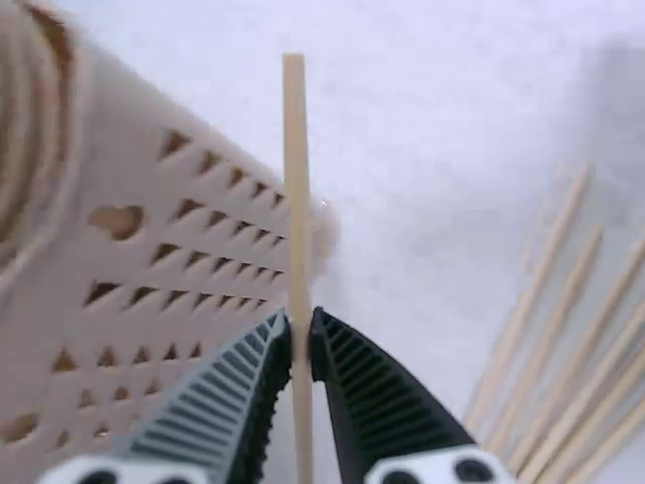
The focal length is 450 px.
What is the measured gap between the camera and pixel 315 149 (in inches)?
10.10

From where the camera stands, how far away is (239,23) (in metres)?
0.292

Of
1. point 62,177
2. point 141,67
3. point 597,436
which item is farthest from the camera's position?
point 141,67

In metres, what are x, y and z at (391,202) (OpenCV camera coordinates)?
(0.035, -0.022, 0.235)

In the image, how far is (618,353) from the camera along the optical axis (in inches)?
7.37

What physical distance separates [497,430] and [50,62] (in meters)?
0.209

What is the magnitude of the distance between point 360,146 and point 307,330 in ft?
0.461

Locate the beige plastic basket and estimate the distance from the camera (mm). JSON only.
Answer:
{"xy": [152, 253], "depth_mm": 140}

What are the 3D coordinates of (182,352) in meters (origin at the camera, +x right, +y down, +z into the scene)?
(-0.055, 0.042, 0.178)

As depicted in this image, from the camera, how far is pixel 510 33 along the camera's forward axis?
0.732 ft

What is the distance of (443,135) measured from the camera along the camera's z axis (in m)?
0.229

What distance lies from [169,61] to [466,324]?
0.258 metres

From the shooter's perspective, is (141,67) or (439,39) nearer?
(439,39)

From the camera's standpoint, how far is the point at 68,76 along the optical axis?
100 millimetres

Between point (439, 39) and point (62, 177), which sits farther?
point (439, 39)

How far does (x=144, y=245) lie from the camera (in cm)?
13.5

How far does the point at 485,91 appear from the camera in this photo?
0.734ft

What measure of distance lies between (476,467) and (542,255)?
5.99 inches
